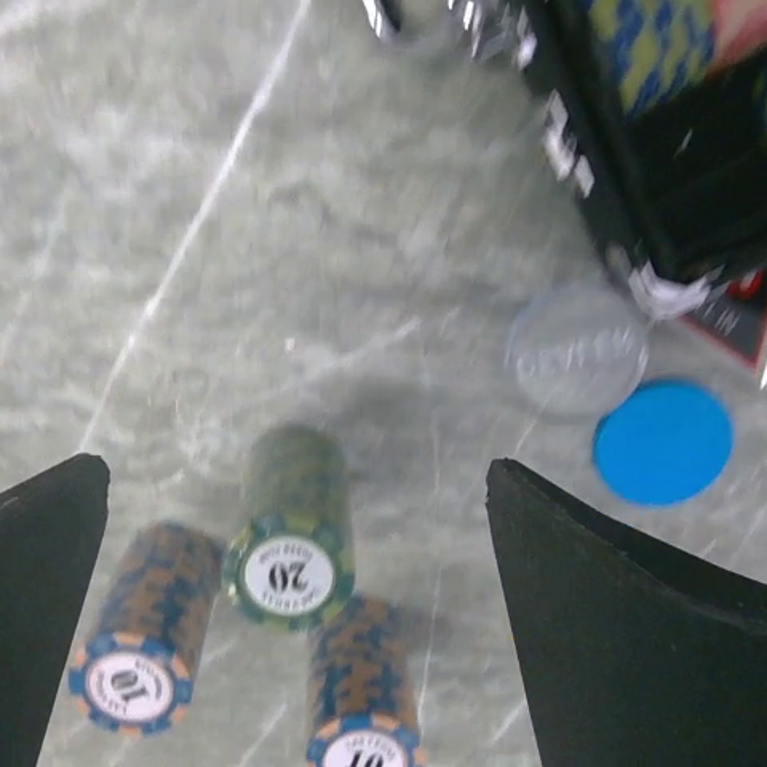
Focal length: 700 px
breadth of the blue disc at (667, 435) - 5 centimetres
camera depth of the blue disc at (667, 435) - 25 centimetres
